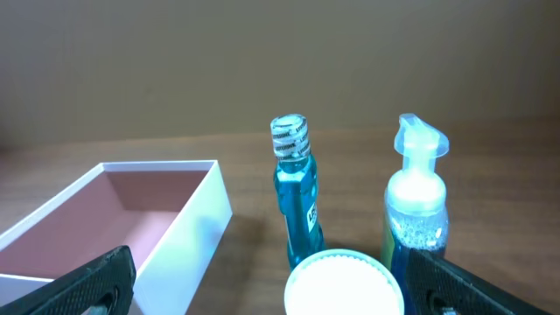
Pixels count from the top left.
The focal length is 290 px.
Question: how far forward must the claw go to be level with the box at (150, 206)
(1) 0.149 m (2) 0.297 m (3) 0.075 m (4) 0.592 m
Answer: 2

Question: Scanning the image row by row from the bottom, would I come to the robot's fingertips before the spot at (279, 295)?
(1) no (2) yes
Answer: 1

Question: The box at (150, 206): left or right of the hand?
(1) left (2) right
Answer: 1

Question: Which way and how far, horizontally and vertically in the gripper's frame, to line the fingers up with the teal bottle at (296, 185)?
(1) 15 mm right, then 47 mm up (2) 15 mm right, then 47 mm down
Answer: 2

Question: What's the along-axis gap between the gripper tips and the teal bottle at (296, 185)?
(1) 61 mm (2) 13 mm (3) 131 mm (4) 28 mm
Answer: 3

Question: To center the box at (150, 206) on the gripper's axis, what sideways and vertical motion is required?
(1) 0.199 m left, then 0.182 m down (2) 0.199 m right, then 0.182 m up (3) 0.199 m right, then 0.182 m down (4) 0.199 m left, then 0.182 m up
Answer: 1

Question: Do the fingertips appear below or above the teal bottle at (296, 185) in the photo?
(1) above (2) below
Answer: 2

